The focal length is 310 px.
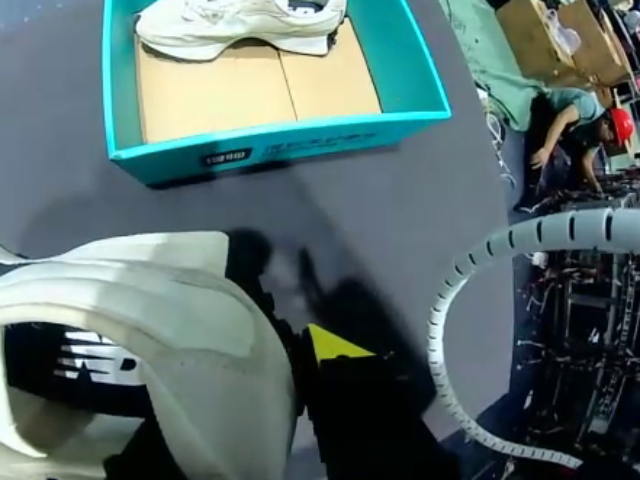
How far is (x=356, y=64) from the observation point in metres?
0.431

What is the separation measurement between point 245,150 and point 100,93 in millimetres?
251

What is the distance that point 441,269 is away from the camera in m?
0.500

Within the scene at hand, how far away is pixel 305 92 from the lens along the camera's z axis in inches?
15.91

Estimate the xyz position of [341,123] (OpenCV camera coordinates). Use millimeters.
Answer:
(22, -110, 278)

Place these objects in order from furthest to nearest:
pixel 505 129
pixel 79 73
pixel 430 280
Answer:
pixel 505 129
pixel 430 280
pixel 79 73

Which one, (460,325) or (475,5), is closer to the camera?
(460,325)

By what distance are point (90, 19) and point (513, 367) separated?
2.587 metres

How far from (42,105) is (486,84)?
7.068 feet

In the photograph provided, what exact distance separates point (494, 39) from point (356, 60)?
2.205 m

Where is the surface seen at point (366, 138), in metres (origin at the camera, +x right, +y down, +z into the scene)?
(0.060, -0.126, 0.368)

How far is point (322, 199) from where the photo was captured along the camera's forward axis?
1.391ft

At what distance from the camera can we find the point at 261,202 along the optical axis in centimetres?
39.6

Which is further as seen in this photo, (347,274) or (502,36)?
(502,36)

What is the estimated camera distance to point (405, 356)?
1.585ft

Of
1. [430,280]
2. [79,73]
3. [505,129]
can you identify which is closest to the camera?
[79,73]

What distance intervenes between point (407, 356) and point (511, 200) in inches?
65.41

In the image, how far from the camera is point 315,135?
302 millimetres

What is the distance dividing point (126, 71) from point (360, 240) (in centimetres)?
38.7

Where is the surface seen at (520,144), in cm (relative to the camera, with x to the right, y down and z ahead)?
(140.4, -61.2, 172.2)

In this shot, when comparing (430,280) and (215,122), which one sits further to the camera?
(430,280)

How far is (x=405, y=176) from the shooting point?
470mm

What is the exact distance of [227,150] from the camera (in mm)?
281
